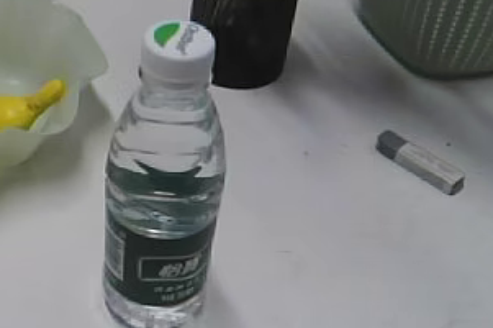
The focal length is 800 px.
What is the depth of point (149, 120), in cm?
35.7
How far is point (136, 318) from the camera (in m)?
0.44
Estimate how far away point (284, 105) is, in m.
0.60
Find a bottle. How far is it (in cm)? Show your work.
Location: (164, 200)
Endpoints: (105, 175), (225, 177)
Size in the image = √((225 - 105)² + (177 - 175)²) = 120 px
Real size ≈ 5.7 cm
Depth = focal length × real size / size in the image = 800 × 5.7 / 120 = 38.0 cm
